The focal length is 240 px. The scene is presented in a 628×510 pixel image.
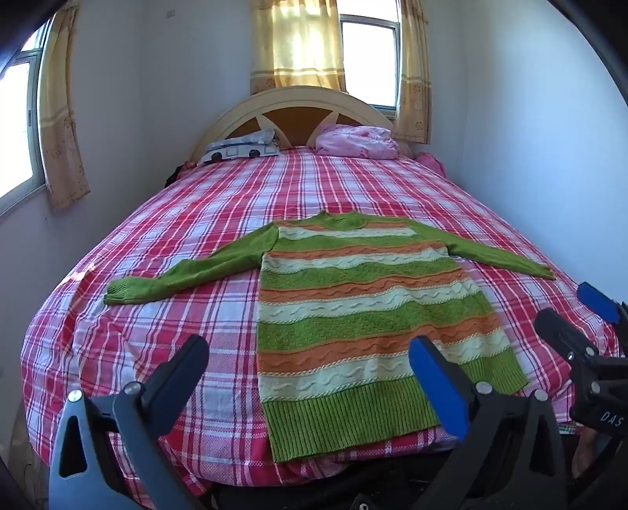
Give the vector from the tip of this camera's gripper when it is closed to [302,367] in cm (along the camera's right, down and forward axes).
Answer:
(-0.6, 8.4, 13.8)

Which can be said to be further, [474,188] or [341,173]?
[474,188]

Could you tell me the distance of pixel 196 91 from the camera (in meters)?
1.501

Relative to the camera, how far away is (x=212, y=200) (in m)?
0.763

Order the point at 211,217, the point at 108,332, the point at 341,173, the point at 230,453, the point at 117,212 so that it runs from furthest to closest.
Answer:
the point at 117,212, the point at 341,173, the point at 211,217, the point at 108,332, the point at 230,453

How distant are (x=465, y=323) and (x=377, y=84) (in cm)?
216.9

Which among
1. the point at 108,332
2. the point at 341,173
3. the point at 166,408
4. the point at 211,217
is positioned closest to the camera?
the point at 166,408

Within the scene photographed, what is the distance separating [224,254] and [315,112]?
60.15 inches

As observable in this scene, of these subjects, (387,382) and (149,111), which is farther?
(149,111)

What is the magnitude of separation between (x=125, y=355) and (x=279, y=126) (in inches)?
68.59

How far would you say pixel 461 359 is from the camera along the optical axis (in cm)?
25.2

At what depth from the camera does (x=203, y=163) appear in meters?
1.373

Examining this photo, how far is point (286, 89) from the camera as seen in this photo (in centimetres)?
140.2

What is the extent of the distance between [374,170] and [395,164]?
271 millimetres

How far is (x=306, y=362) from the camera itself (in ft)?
0.897

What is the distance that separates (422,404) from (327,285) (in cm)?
22.6

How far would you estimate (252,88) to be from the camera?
5.014ft

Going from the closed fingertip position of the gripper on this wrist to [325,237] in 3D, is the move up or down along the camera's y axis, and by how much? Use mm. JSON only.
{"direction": "up", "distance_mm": 96}

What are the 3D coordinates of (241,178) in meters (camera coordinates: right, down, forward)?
(-0.283, -0.382, 0.970)

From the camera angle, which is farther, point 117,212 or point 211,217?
point 117,212

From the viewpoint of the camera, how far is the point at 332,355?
276mm

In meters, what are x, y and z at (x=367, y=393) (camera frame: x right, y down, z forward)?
(0.066, 0.139, 0.234)

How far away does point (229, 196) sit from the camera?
0.778 meters

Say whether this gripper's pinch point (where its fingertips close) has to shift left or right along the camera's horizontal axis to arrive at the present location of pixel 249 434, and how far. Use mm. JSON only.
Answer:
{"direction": "left", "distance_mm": 62}

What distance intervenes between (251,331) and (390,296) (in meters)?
0.208

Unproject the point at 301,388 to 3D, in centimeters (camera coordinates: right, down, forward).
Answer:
(-0.7, 13.6, 24.6)

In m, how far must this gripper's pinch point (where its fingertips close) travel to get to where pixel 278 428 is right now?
0.156
